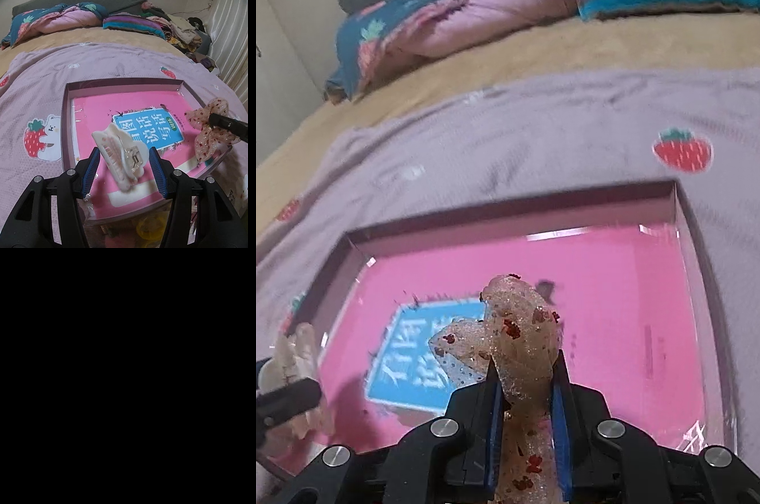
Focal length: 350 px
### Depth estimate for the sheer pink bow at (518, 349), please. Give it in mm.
102

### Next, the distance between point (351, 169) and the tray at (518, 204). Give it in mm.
393

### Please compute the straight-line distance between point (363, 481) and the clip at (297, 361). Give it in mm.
170

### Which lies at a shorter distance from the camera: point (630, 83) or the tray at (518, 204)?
tray at (518, 204)

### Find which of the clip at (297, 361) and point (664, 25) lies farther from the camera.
point (664, 25)

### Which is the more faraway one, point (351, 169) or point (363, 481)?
point (351, 169)

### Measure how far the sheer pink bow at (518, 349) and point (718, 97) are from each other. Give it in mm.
411

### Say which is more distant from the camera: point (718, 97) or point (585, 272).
point (718, 97)

